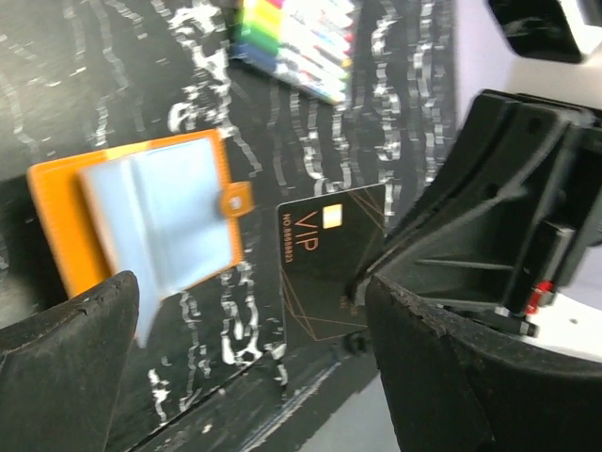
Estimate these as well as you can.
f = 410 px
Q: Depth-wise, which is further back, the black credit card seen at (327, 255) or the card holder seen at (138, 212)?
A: The card holder.
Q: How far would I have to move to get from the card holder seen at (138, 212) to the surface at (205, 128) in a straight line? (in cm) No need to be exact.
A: 8 cm.
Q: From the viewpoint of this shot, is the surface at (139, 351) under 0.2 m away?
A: Nope.
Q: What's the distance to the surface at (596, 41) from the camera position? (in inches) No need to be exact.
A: 8 in.
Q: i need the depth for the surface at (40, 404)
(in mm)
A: 76 mm.
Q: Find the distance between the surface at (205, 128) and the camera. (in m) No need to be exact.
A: 0.29 m.
